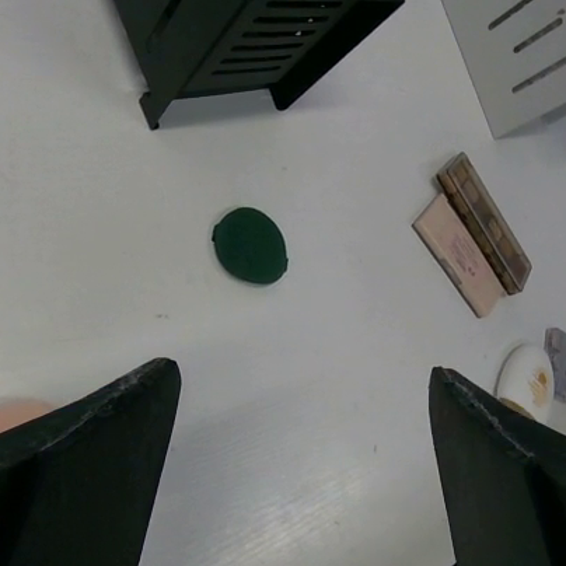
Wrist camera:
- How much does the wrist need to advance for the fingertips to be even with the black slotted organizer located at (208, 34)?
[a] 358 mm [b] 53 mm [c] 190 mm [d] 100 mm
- [c]
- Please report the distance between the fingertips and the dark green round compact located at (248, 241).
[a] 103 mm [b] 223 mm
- [b]
